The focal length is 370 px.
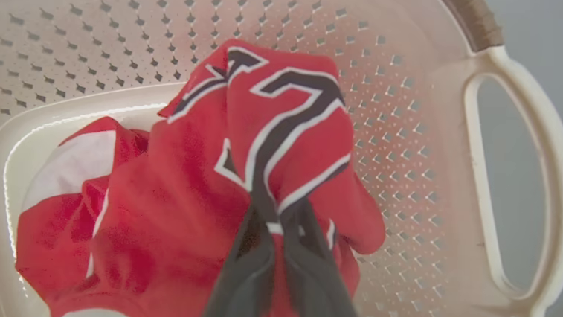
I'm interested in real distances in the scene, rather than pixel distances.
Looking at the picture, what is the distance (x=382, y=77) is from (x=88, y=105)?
0.20 m

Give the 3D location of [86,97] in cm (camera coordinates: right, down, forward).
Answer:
(-13.6, -4.3, 26.2)

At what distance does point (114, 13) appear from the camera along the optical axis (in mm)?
185

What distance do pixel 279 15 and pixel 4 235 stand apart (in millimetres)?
229

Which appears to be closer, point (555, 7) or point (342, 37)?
point (342, 37)

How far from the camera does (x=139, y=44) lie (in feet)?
0.70

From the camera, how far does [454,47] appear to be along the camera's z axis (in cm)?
17.3

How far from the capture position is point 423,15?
0.18 meters

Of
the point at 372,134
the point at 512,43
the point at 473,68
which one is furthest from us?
the point at 512,43

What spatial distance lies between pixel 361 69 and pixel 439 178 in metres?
0.08

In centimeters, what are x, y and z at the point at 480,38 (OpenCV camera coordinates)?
(8.8, -5.3, 16.3)

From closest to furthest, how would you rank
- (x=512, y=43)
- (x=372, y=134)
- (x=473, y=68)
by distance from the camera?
(x=473, y=68), (x=372, y=134), (x=512, y=43)

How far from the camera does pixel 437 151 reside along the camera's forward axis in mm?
201

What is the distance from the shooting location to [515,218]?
33.4cm

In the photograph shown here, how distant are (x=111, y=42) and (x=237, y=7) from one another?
0.08 m

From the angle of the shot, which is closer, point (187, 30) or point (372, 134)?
point (187, 30)

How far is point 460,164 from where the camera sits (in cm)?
18.7

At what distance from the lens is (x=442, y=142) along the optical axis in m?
0.20

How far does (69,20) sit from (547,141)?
21.9cm

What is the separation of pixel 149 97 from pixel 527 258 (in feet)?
1.19

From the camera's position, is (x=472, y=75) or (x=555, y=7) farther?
(x=555, y=7)

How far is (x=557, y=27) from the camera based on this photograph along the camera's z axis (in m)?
0.35

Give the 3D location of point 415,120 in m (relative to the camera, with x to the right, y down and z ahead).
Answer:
(0.077, -0.022, 0.212)
